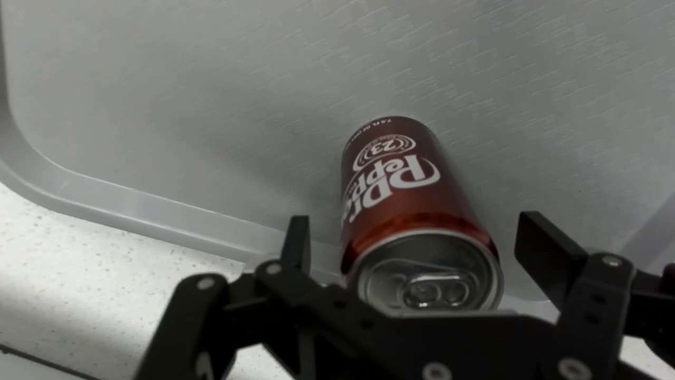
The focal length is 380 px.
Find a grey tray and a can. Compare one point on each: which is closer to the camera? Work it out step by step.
Grey tray: at (193, 103), depth ≈ 20.7 cm
Can: at (420, 259), depth ≈ 13.1 cm
Compare the depths: 13.1 < 20.7
Answer: can
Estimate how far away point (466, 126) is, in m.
0.211
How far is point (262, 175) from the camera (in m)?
0.228
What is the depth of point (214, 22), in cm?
18.7
